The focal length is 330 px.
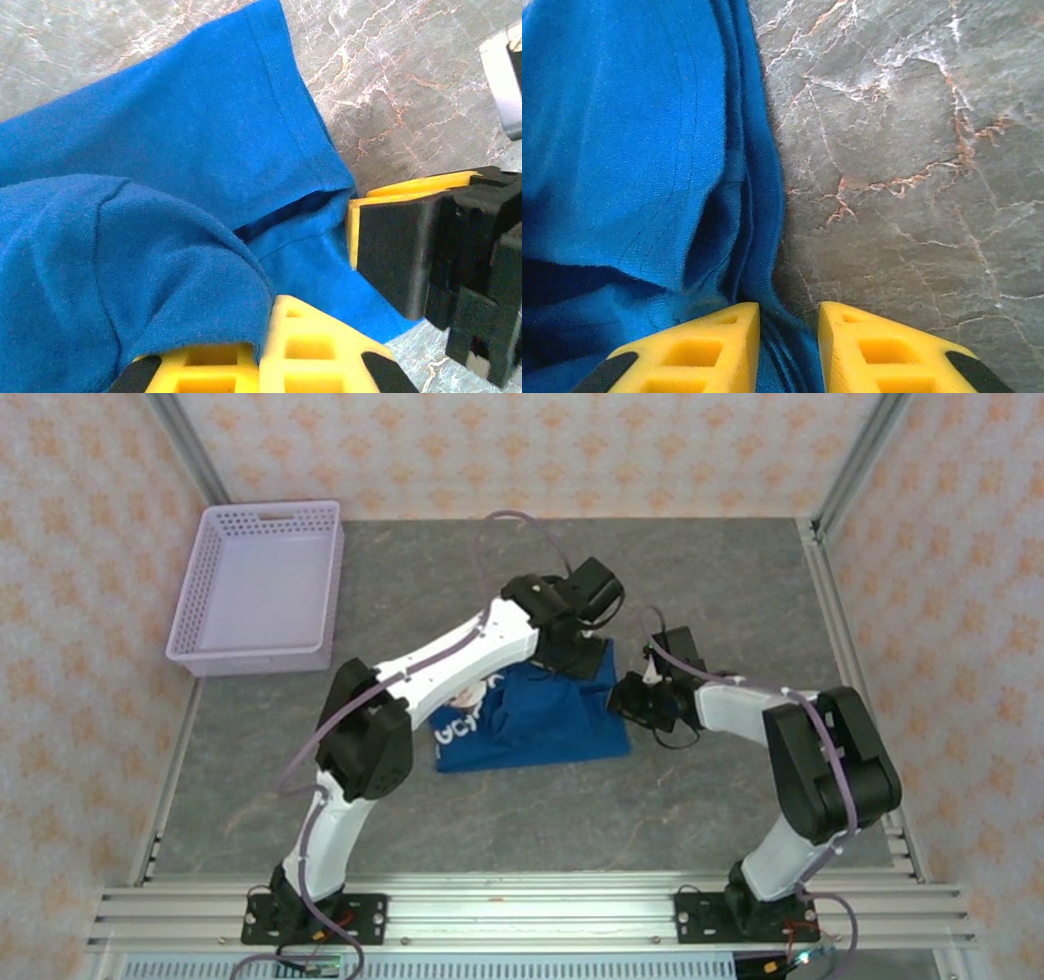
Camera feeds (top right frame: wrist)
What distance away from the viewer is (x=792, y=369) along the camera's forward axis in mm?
92

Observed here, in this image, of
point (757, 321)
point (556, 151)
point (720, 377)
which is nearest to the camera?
point (720, 377)

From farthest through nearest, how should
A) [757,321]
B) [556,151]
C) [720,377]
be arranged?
[556,151]
[757,321]
[720,377]

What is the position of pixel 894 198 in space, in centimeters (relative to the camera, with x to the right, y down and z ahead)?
(2.7, 0.0, 7.9)

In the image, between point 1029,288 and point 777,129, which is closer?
point 1029,288

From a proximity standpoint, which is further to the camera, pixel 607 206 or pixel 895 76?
pixel 607 206

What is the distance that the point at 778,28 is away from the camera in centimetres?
8.9

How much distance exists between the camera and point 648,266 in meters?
0.073

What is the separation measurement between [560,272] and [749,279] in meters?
0.076

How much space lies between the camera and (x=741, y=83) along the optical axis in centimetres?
9.1

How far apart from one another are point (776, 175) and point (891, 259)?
3.7 centimetres

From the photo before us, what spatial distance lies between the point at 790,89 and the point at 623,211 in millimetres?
60

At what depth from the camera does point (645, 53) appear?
0.097 metres

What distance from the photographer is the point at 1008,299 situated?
69mm

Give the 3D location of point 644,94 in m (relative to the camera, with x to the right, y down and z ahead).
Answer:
(-0.042, -0.031, 0.099)

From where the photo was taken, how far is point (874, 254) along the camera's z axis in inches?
3.27

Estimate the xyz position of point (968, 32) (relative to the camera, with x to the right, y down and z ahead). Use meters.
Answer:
(0.039, -0.034, 0.067)

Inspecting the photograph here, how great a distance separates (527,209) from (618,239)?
0.074 m

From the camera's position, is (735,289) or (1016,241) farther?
(735,289)

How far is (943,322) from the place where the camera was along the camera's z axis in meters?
0.076

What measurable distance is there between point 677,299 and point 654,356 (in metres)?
0.020

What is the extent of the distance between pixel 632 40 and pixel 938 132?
0.091 meters

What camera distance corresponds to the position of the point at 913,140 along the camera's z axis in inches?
2.96
